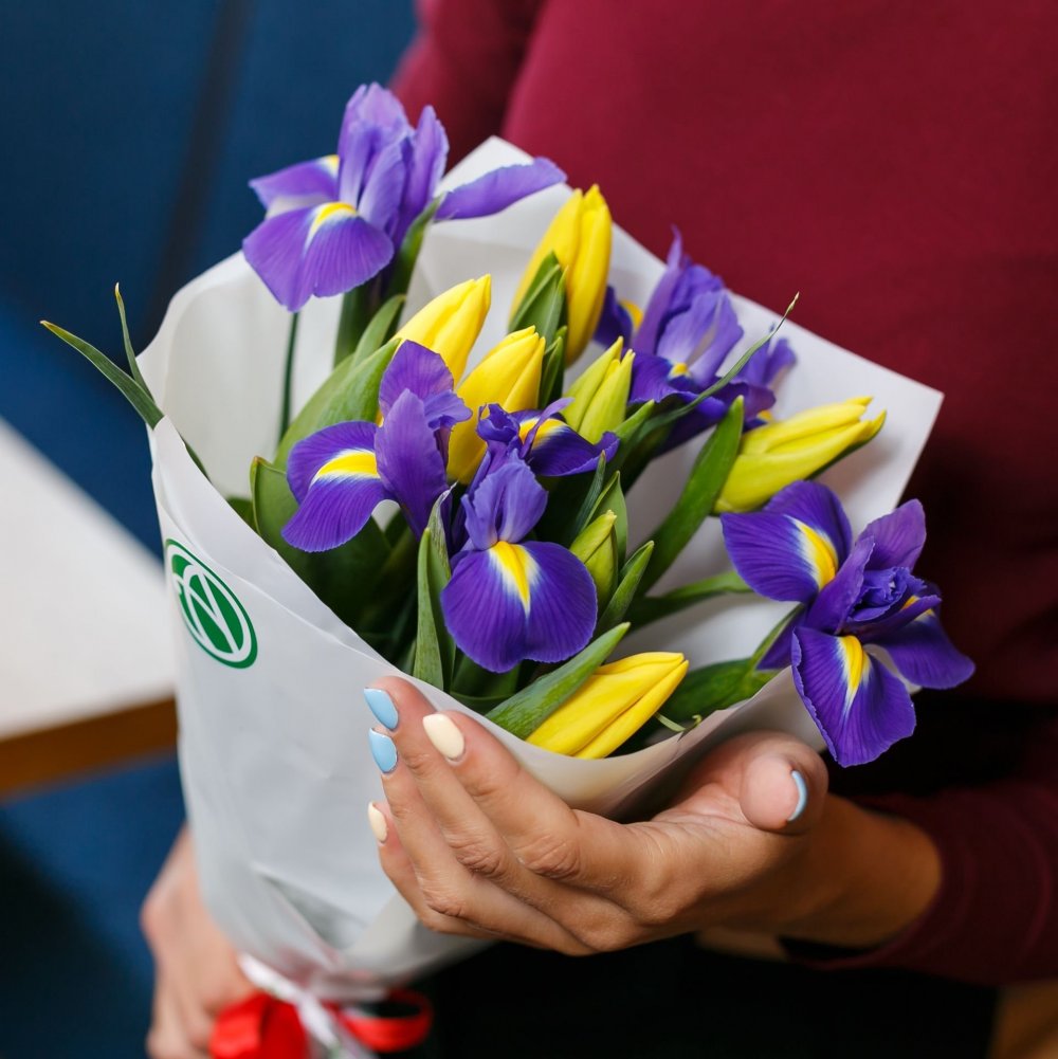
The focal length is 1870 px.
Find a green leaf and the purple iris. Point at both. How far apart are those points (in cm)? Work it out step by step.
Green leaf: at (697, 493), depth: about 57.6 cm
Purple iris: at (366, 199), depth: about 55.7 cm
Gap across the image: about 13.3 cm
Depth gap = 57.6 - 55.7 = 1.9 cm
Total distance = sqrt(gap across the image^2 + depth gap^2) = sqrt(13.3^2 + 1.9^2) = 13.4 cm
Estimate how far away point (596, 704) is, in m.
0.53
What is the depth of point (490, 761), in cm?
51.5
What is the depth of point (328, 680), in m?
0.54
